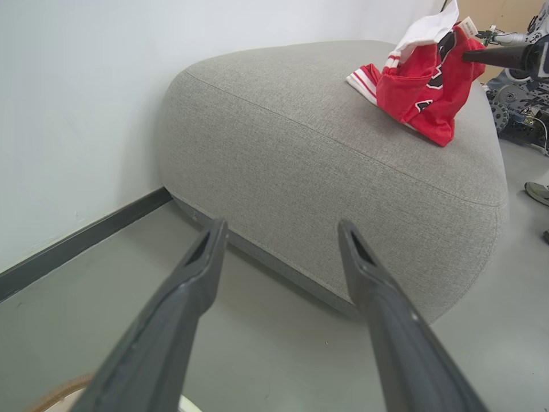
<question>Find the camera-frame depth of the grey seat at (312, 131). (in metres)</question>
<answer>0.355 metres</answer>
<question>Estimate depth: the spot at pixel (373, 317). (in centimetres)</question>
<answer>8.3 centimetres</answer>
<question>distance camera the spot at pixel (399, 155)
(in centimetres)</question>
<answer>33.4 centimetres</answer>
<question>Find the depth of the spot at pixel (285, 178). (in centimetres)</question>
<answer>37.3 centimetres</answer>
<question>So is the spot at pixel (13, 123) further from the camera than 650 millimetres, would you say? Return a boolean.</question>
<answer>false</answer>
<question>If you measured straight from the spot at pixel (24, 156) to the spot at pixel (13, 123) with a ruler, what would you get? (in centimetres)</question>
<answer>4.5 centimetres</answer>
